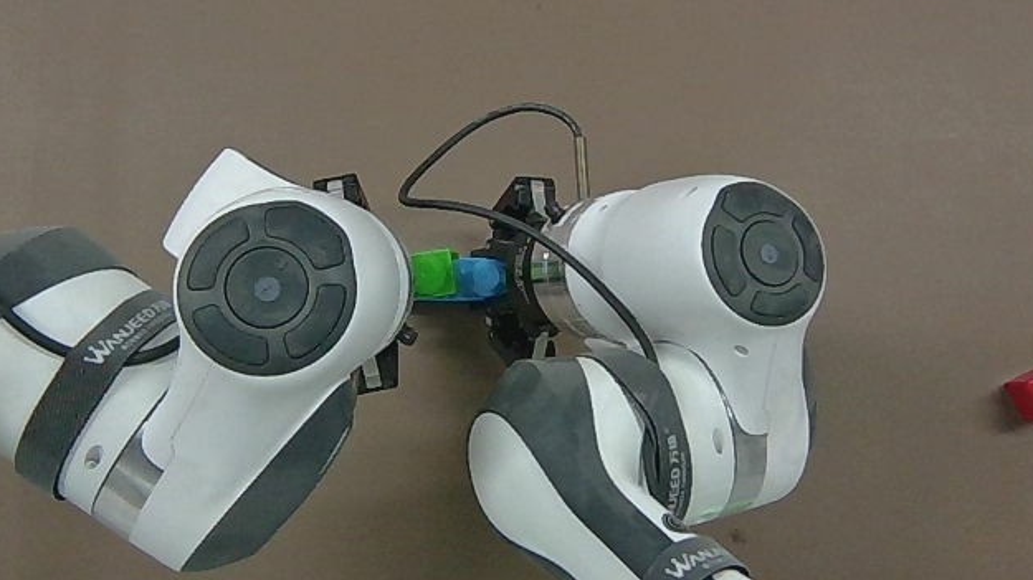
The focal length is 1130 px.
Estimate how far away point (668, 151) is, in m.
0.866
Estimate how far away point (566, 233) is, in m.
0.640
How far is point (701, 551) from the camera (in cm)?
46.7
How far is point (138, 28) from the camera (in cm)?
88.0
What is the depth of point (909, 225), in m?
0.857
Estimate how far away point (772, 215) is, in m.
0.537
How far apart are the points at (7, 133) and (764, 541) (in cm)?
64.9
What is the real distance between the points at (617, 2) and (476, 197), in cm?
18.8
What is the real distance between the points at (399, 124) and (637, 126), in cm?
18.4
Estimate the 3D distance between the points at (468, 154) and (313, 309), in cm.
44.0
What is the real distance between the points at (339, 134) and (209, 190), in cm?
29.1
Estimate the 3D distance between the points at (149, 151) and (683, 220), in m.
0.501
